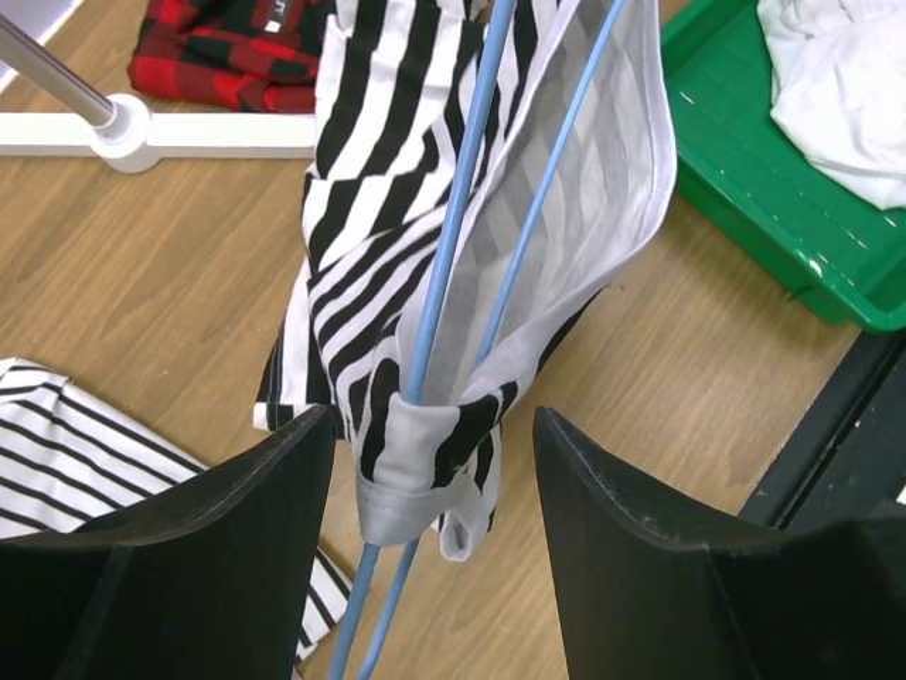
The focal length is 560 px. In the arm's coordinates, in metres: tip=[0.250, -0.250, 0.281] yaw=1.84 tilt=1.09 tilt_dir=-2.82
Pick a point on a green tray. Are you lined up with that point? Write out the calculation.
Green tray: pixel (835, 248)
Where the gripper would land if lowered straight down: (433, 416)
Offset right in the image ≈ 0.265 m
Offset up in the image ≈ 0.144 m
Image right, in the arm's axes = (cos(yaw), sin(yaw)) = (cos(1.84), sin(1.84)) = (-0.266, 0.964)
Image up, in the arm's axes = (-sin(yaw), cos(yaw)) = (-0.964, -0.266)
Move = offset right * image right + offset up * image up = 0.265 * (-0.266, 0.964) + 0.144 * (-0.964, -0.266) = (-0.209, 0.217) m
New position = tip + move = (0.250, -0.250) + (-0.209, 0.217) = (0.041, -0.033) m
Distance to move = sqrt((-0.209)^2 + 0.217^2) = 0.301 m
Lined up (within 0.02 m)? 0.301 >= 0.02, so no
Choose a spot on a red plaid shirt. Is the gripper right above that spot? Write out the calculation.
Red plaid shirt: pixel (244, 55)
Where the gripper would land if lowered straight down: (433, 416)
Offset right in the image ≈ -0.187 m
Offset up in the image ≈ 0.309 m
Image right, in the arm's axes = (cos(yaw), sin(yaw)) = (cos(1.84), sin(1.84)) = (-0.266, 0.964)
Image up, in the arm's axes = (-sin(yaw), cos(yaw)) = (-0.964, -0.266)
Move = offset right * image right + offset up * image up = -0.187 * (-0.266, 0.964) + 0.309 * (-0.964, -0.266) = (-0.248, -0.262) m
New position = tip + move = (0.250, -0.250) + (-0.248, -0.262) = (0.002, -0.512) m
Distance to move = sqrt((-0.248)^2 + (-0.262)^2) = 0.361 m
Lined up (within 0.02 m)? 0.361 >= 0.02, so no
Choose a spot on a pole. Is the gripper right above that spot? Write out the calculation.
Pole: pixel (79, 99)
Where the gripper would land if lowered straight down: (433, 416)
Offset right in the image ≈ -0.287 m
Offset up in the image ≈ 0.247 m
Image right, in the arm's axes = (cos(yaw), sin(yaw)) = (cos(1.84), sin(1.84)) = (-0.266, 0.964)
Image up, in the arm's axes = (-sin(yaw), cos(yaw)) = (-0.964, -0.266)
Move = offset right * image right + offset up * image up = -0.287 * (-0.266, 0.964) + 0.247 * (-0.964, -0.266) = (-0.162, -0.342) m
New position = tip + move = (0.250, -0.250) + (-0.162, -0.342) = (0.088, -0.592) m
Distance to move = sqrt((-0.162)^2 + (-0.342)^2) = 0.378 m
Lined up (within 0.02 m)? 0.378 >= 0.02, so no
